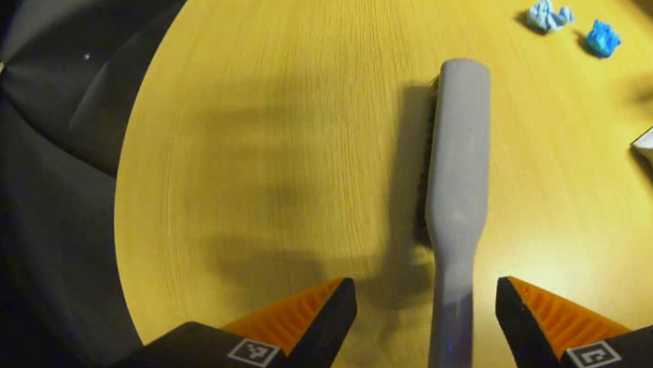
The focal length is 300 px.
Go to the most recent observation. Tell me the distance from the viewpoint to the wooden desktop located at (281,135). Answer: 0.243 m or so.
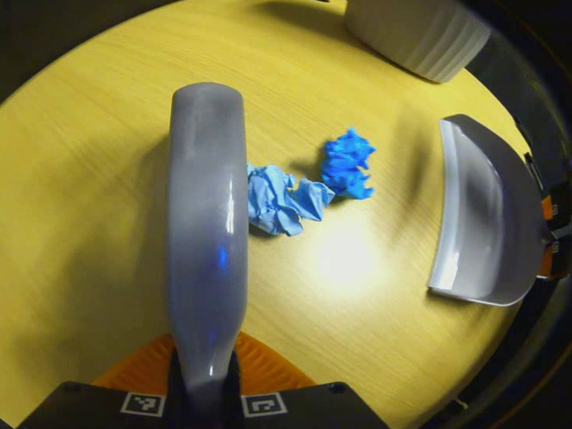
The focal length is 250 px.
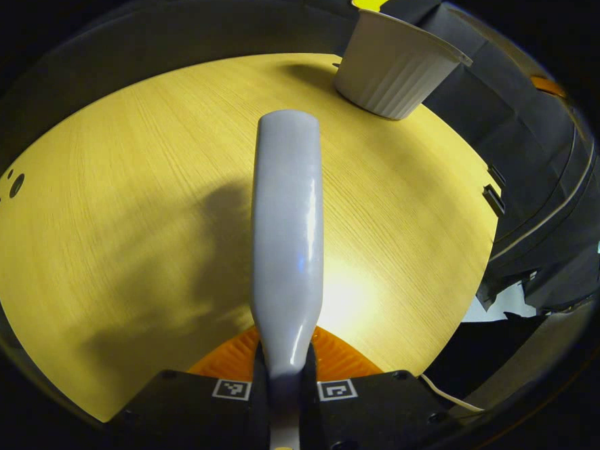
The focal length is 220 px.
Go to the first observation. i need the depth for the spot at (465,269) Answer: 0.133 m, roughly.
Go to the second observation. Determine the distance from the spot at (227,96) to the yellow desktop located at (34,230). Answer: roughly 0.171 m
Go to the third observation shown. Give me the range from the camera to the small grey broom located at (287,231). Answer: 0.093 m from the camera.
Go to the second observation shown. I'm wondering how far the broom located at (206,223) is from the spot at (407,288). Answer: approx 0.180 m
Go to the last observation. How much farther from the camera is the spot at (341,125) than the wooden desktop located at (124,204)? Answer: That's about 0.096 m.
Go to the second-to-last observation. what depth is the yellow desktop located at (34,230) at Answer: Its depth is about 0.108 m.
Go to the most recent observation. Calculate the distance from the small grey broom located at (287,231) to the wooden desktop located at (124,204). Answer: Just about 0.155 m.
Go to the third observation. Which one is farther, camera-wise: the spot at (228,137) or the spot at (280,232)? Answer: The spot at (228,137) is further away.
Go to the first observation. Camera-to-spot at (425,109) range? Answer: Close to 0.221 m.
